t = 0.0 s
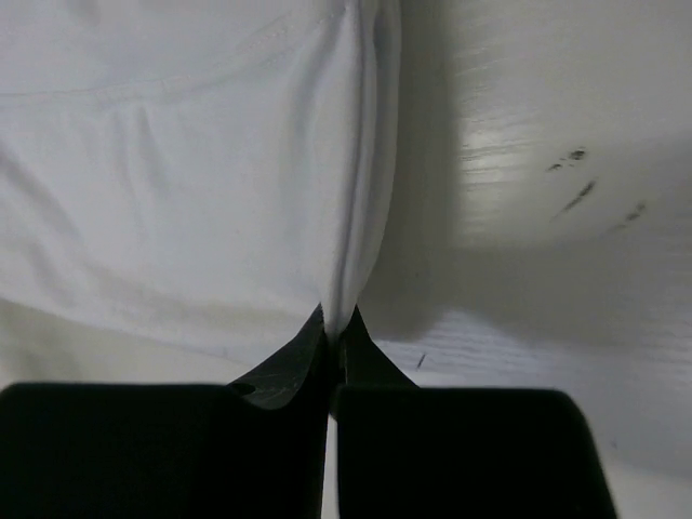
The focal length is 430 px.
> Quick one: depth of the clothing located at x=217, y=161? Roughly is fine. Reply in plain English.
0.18m.
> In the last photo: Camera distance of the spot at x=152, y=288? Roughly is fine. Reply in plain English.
About 0.23m.
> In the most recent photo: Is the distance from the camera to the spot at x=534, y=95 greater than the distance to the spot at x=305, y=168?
No.
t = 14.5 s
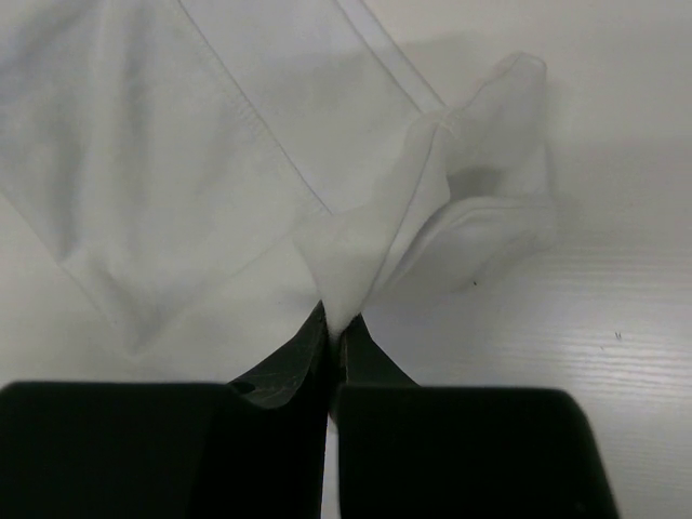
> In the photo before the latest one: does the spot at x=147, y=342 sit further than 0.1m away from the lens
Yes.
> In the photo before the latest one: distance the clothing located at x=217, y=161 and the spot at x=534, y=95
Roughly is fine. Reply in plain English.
About 0.13m.
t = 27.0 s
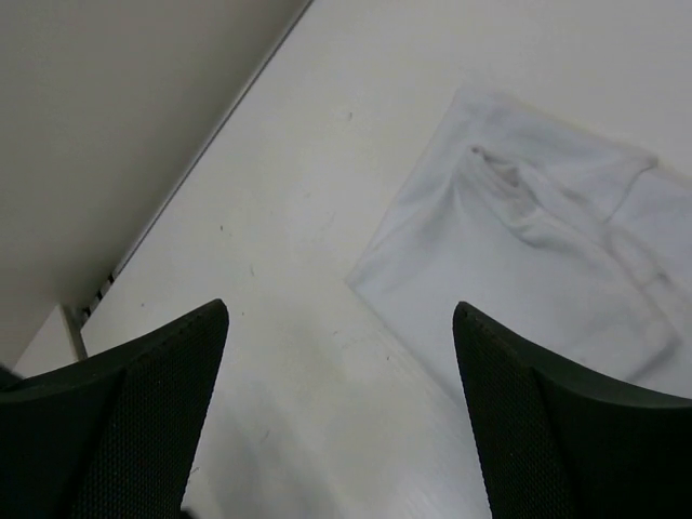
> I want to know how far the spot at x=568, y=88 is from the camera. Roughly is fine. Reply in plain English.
That's 0.28m.
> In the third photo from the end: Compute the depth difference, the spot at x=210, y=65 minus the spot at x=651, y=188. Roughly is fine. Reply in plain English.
0.06m more distance.
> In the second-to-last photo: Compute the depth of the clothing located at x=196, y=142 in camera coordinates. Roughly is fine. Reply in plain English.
Somewhere near 0.22m.
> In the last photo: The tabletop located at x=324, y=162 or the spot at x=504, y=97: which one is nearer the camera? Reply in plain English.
The spot at x=504, y=97 is nearer the lens.
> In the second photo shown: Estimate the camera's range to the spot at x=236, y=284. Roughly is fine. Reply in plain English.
The depth is 0.23m.
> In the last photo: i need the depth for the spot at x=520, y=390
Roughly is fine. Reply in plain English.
Approximately 0.09m.
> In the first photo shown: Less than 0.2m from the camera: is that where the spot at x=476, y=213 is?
Yes.
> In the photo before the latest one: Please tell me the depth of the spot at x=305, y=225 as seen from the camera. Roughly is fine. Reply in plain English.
Maybe 0.22m.
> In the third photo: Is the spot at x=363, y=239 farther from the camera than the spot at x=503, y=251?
Yes.
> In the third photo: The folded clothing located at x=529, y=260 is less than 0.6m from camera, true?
Yes.
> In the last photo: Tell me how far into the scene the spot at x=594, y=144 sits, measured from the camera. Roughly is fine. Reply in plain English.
It's about 0.26m away.
